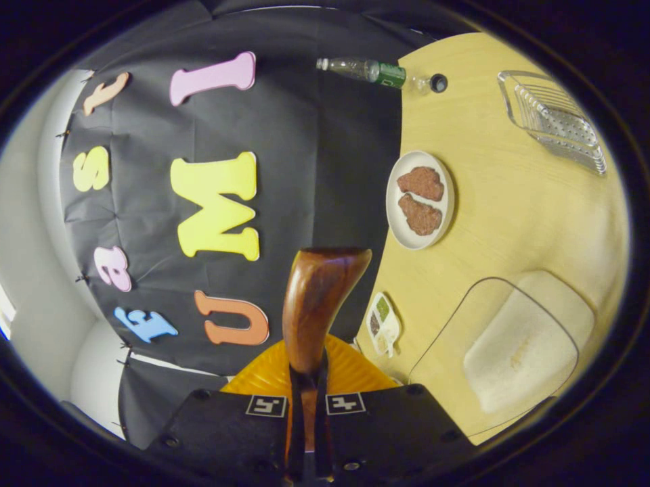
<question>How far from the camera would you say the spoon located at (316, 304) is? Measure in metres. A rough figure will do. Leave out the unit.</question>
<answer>0.08</answer>
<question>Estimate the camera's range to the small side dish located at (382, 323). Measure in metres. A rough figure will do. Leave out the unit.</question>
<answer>0.56</answer>
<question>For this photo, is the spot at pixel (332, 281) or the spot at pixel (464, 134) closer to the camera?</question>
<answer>spot at pixel (332, 281)</answer>
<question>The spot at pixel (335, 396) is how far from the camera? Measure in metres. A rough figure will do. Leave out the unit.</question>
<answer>0.06</answer>
